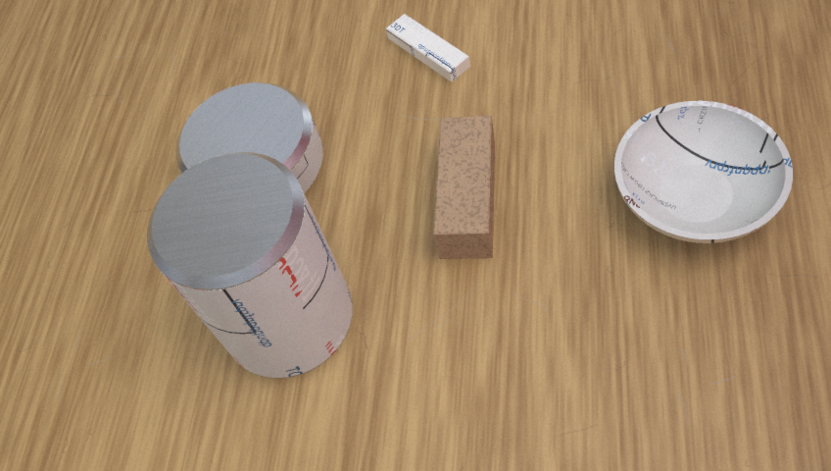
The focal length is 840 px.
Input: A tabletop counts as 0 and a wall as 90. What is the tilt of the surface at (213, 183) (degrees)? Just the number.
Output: 0
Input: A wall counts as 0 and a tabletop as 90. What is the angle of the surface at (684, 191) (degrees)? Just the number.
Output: 90
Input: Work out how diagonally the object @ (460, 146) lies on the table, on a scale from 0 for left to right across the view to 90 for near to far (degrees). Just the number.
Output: 86
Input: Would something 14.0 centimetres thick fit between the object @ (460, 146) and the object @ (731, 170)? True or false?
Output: False.
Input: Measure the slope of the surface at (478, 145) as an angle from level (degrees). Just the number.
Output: 0
